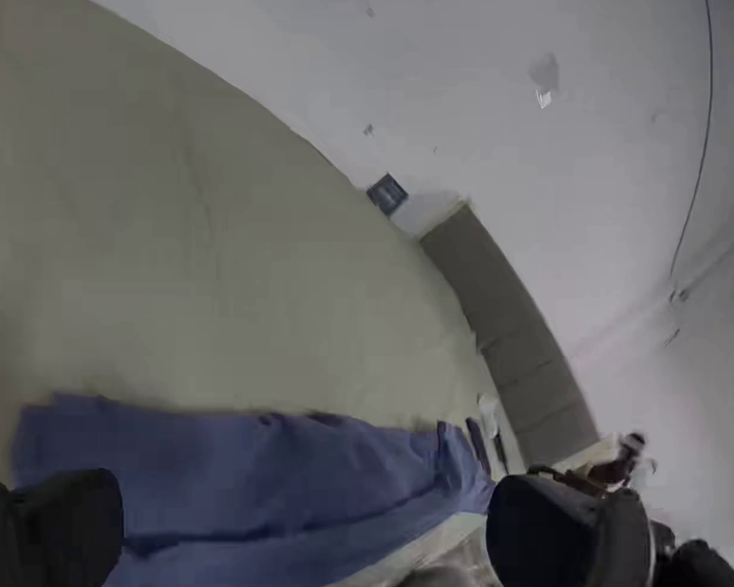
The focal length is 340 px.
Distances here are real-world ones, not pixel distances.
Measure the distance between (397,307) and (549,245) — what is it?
192.3 centimetres

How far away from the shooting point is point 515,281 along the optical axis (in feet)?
4.169

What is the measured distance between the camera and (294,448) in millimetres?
255

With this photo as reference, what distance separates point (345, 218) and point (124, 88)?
1.840 ft

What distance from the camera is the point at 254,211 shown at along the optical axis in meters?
0.434

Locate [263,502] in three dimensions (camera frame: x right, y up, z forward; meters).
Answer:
(-0.070, -0.152, 0.204)

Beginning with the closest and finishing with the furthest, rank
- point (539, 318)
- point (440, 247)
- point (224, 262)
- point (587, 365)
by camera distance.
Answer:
point (224, 262)
point (539, 318)
point (440, 247)
point (587, 365)

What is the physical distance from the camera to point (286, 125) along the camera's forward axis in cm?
97.4

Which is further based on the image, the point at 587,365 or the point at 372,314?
the point at 587,365

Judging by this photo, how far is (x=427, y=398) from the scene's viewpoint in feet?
2.012

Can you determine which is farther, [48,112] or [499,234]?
[499,234]

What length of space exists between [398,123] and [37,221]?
49.27 inches

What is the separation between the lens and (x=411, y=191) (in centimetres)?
148.5

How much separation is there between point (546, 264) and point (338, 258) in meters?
2.269

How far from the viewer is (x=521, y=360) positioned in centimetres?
113.4

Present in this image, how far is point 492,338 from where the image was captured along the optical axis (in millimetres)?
1221

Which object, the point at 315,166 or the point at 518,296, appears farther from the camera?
the point at 518,296

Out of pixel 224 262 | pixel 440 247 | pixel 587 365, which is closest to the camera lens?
pixel 224 262

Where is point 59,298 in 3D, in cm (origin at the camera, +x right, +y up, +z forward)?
(-19.1, 0.1, 15.1)

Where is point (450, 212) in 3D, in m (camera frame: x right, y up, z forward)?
(0.405, 0.388, 1.574)

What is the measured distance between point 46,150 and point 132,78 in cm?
26.7

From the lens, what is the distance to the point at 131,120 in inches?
11.83

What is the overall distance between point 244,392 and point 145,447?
4.07 inches
